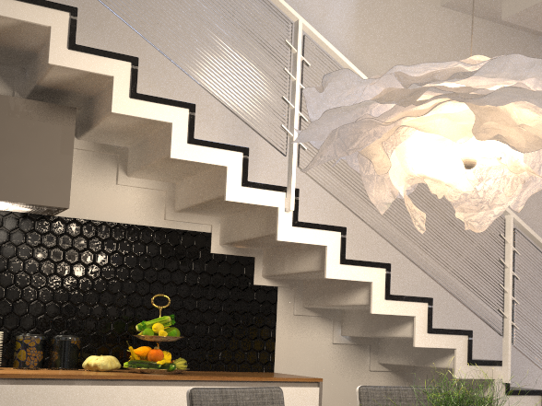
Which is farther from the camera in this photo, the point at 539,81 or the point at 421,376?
the point at 421,376

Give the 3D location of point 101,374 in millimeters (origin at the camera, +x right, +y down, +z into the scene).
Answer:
(-832, 846, 4024)

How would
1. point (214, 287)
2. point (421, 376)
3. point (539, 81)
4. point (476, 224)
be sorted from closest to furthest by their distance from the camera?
point (539, 81) < point (476, 224) < point (214, 287) < point (421, 376)

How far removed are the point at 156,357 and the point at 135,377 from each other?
26 cm

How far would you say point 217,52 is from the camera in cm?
405

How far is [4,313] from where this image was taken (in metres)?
4.34

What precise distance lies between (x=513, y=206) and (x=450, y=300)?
10.4 ft

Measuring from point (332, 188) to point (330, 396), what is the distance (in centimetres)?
161

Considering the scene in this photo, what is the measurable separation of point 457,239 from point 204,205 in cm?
144

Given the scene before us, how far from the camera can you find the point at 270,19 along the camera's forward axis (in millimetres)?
4212

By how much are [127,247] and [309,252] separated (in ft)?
3.41

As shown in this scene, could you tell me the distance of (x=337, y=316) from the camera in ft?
17.2

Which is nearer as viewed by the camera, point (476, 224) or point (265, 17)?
point (476, 224)

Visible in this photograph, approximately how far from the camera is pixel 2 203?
4.14 m

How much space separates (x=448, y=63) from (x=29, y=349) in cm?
279

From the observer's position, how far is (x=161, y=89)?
16.1ft

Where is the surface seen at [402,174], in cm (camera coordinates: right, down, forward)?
(42, -9, 259)

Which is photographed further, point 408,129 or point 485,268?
point 485,268

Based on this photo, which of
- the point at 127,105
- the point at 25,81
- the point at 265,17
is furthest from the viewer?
the point at 25,81

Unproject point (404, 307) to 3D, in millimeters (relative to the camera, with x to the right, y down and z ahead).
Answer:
(733, 572, 4431)

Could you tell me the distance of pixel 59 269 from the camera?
14.8 ft

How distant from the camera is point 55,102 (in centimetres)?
454

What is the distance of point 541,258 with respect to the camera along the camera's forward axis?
192 inches
